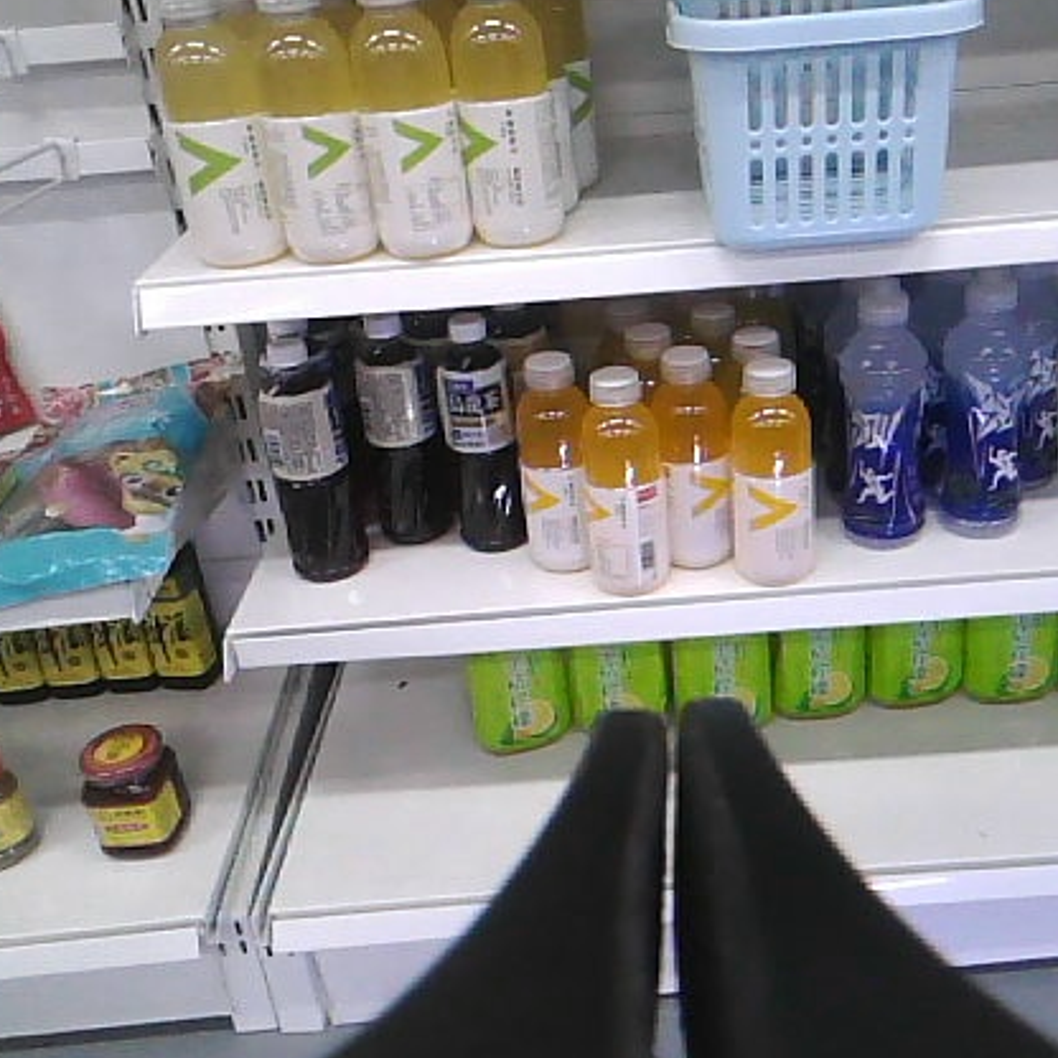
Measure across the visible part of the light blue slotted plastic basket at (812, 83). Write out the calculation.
True size ≈ 16.4 cm
Edges: (693, 83), (952, 83)
Size in the image = 952 - 693 = 259 px
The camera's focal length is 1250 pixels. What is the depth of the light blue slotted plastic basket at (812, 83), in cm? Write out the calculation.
Distance = focal length * true size / size in the image = 1250 * 16.4 / 259 = 79.2 cm
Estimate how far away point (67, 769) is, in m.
1.27
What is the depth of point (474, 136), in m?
0.85
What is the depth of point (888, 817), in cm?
114.6
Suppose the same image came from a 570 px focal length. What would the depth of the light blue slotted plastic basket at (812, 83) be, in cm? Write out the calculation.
Distance = focal length * true size / size in the image = 570 * 16.4 / 259 = 36.1 cm
